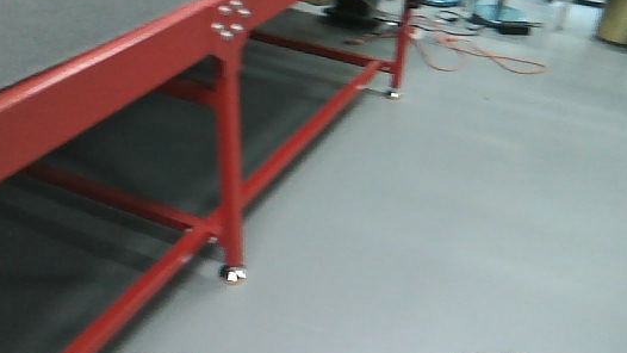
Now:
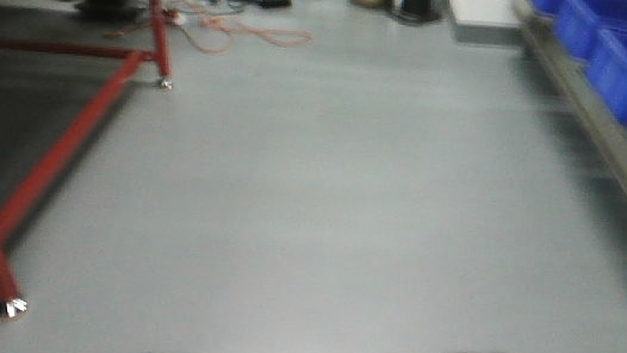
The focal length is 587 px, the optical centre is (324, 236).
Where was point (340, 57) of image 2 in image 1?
[573, 93]
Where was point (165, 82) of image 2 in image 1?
[394, 93]
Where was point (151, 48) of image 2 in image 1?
[391, 60]
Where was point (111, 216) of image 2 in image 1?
[326, 206]
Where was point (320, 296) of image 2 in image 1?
[510, 327]
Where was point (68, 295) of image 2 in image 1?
[280, 267]
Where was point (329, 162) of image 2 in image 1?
[543, 197]
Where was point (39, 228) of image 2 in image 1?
[266, 204]
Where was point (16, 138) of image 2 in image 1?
[259, 124]
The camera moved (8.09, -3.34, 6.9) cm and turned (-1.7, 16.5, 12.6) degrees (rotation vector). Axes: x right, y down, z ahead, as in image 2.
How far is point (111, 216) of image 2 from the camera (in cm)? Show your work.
In image 1: (326, 206)
Lens distortion: small
Corrected for the turn = (326, 206) rotated by (1.7, -16.5, -12.6) degrees = (144, 206)
Shift in x = 144 - 111 = 33 px
Pixels from centre = 144 - 324 = -180 px
Depth = (focal length × move right - pixels from centre × move ahead) / shift = (587 × 8.09 - (-180) × 6.9) / 33 = (4748.83 - (-1242)) / 33 = 5990.83 / 33 = 181.5 cm
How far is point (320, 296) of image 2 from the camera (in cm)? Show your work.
In image 1: (510, 327)
Lens distortion: small
Corrected for the turn = (510, 327) rotated by (1.7, -16.5, -12.6) degrees = (348, 283)
Shift in x = 348 - 320 = 28 px
Pixels from centre = 348 - 324 = 24 px
Depth = (focal length × move right - pixels from centre × move ahead) / shift = (587 × 8.09 - 24 × 6.9) / 28 = (4748.83 - 165.6) / 28 = 4583.23 / 28 = 163.7 cm
